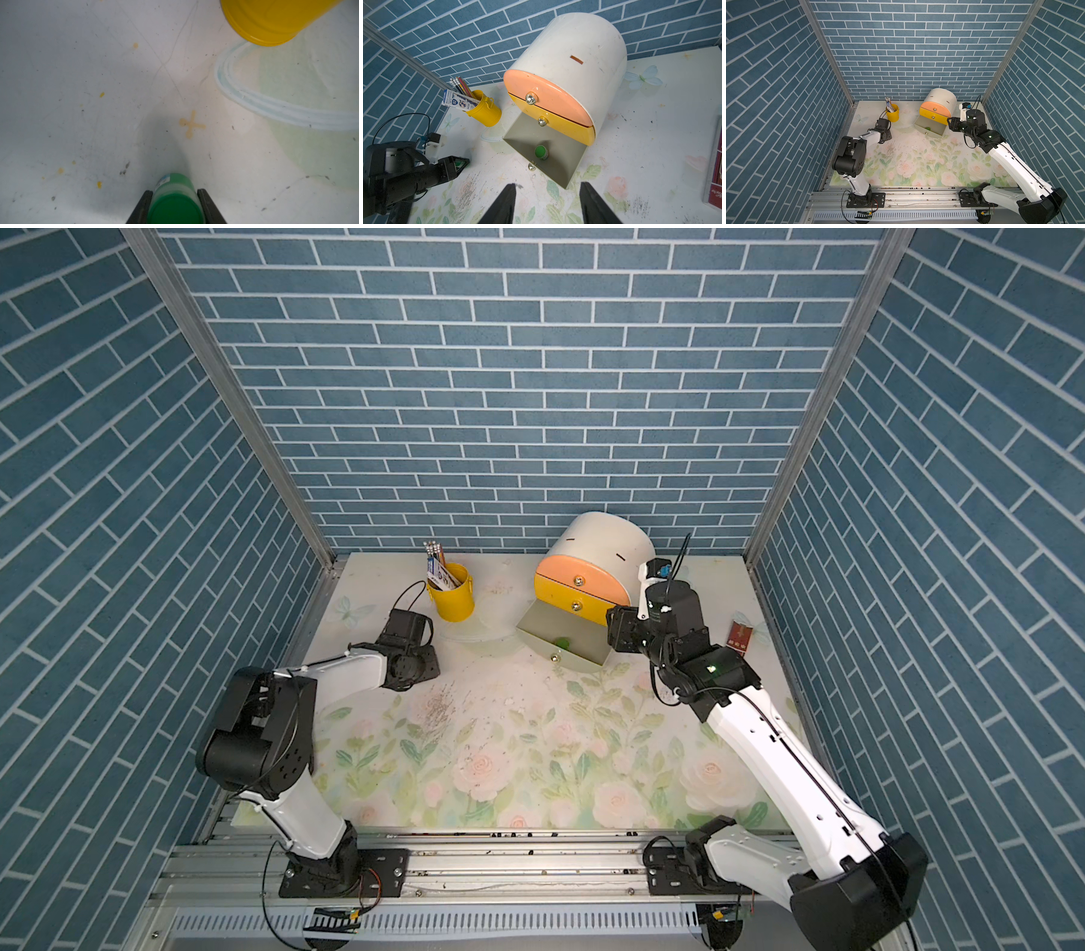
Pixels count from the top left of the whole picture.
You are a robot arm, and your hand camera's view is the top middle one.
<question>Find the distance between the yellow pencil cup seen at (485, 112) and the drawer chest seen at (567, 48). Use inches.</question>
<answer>About 14.9 inches, straight-line.</answer>
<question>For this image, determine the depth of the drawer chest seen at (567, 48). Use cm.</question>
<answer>It's about 21.2 centimeters away.</answer>
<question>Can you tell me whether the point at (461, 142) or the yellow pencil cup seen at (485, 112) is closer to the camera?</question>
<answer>The yellow pencil cup seen at (485, 112), it seems.</answer>
